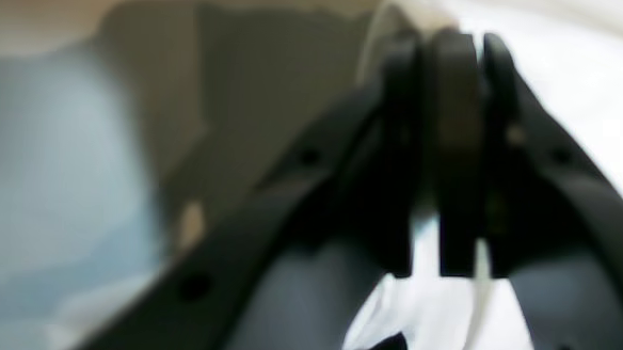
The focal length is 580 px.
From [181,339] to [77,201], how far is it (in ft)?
0.393

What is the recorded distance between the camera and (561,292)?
0.077 m

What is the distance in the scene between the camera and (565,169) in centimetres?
8.0

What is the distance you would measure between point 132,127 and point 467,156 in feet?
0.340

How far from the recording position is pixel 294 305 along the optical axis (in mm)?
79

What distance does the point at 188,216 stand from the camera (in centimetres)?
18.2

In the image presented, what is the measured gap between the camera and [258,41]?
16.7 centimetres

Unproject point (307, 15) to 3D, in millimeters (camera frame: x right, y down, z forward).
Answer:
(-1, -46, 168)

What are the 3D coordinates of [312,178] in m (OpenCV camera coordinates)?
(0.000, 0.000, 0.085)

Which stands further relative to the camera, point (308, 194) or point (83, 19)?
point (83, 19)

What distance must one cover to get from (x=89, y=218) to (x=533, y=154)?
130 mm

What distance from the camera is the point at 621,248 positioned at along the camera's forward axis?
0.064 metres

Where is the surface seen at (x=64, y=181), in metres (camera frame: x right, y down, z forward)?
(-0.062, 0.001, 0.169)

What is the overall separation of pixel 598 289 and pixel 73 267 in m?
0.150

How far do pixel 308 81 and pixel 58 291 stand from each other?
0.289 feet

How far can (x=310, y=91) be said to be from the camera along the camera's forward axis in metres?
0.177

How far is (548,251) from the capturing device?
0.263ft

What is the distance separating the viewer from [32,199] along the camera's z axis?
168mm
